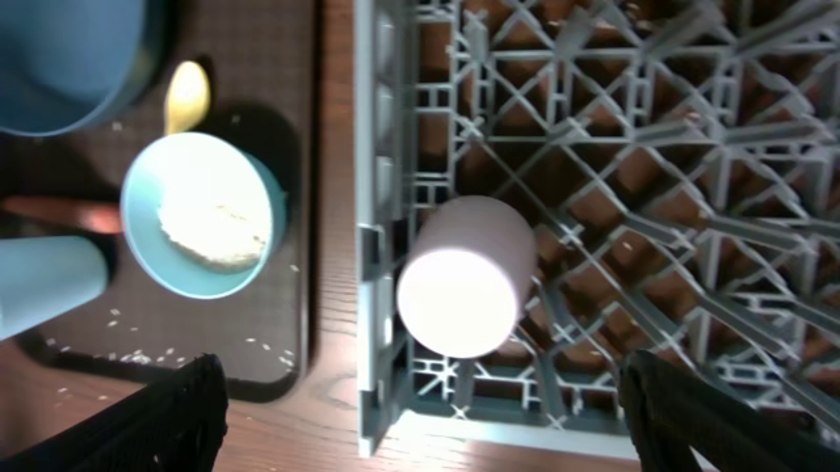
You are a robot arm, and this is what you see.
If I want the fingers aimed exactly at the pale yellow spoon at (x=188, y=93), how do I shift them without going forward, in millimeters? left: 177; up: 34
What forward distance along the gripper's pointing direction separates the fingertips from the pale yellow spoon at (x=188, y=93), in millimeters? 268
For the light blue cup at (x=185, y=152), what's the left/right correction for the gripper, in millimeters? left: 168
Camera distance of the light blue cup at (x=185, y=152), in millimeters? 306
